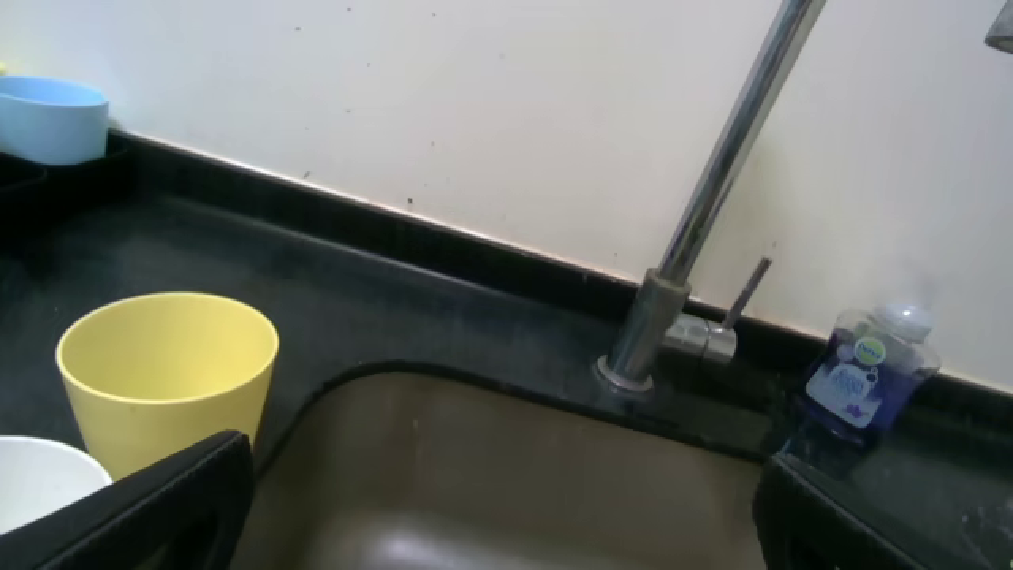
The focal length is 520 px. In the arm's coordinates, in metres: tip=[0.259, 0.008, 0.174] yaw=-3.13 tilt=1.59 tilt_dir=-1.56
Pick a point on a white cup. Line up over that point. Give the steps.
White cup: pixel (51, 474)
Spot straight below the gripper: below the image
Gap right in the image ≈ -0.153 m
Gap up in the image ≈ 0.073 m
Image right, in the arm's axes = (cos(yaw), sin(yaw)) = (cos(-3.13), sin(-3.13)) = (-1.000, -0.012)
Image up, in the arm's axes = (-sin(yaw), cos(yaw)) = (0.012, -1.000)
Move = gap right × image right + gap up × image up = -0.153 × (-1.000, -0.012) + 0.073 × (0.012, -1.000) = (0.154, -0.071) m
New position = tip + move = (0.259, 0.008) + (0.154, -0.071) = (0.413, -0.063) m
Length of the move = √(0.154² + (-0.071)²) = 0.170 m
Lined up already (within 0.02 m)? 0.170 ≥ 0.02, so no
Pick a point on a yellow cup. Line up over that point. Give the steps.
Yellow cup: pixel (166, 353)
Spot straight below the gripper: below the image
Gap right in the image ≈ -0.146 m
Gap up in the image ≈ 0.137 m
Image right, in the arm's axes = (cos(yaw), sin(yaw)) = (cos(-3.13), sin(-3.13)) = (-1.000, -0.012)
Image up, in the arm's axes = (-sin(yaw), cos(yaw)) = (0.012, -1.000)
Move = gap right × image right + gap up × image up = -0.146 × (-1.000, -0.012) + 0.137 × (0.012, -1.000) = (0.148, -0.135) m
New position = tip + move = (0.259, 0.008) + (0.148, -0.135) = (0.407, -0.127) m
Length of the move = √(0.148² + (-0.135)²) = 0.200 m
Lined up already (within 0.02 m)? 0.200 ≥ 0.02, so no
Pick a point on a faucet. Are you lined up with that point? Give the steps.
Faucet: pixel (659, 325)
Spot straight below the gripper: below the image
Gap right in the image ≈ 0.152 m
Gap up in the image ≈ 0.294 m
Image right, in the arm's axes = (cos(yaw), sin(yaw)) = (cos(-3.13), sin(-3.13)) = (-1.000, -0.012)
Image up, in the arm's axes = (-sin(yaw), cos(yaw)) = (0.012, -1.000)
Move = gap right × image right + gap up × image up = 0.152 × (-1.000, -0.012) + 0.294 × (0.012, -1.000) = (-0.148, -0.296) m
New position = tip + move = (0.259, 0.008) + (-0.148, -0.296) = (0.111, -0.288) m
Length of the move = √((-0.148)² + (-0.296)²) = 0.331 m
Lined up (within 0.02 m)? 0.331 ≥ 0.02, so no
